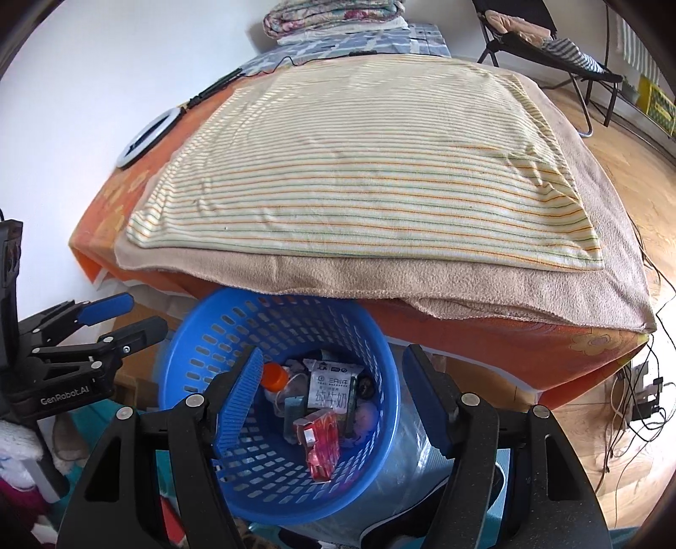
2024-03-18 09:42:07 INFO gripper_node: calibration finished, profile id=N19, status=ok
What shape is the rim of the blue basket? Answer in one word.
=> Round
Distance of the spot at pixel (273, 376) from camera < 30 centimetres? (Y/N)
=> N
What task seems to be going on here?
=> A gripper seems to be picking items out of or placing them into a basket.
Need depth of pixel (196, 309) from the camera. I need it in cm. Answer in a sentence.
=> Its depth is about 26 centimetres.
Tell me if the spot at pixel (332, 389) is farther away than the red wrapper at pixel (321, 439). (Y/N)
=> Y
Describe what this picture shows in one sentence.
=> Black gripper jaws with blue pads reach around a blue plastic basket of small items, in front of a surface covered with layered cloths.
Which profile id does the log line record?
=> The log line records profile id N19.
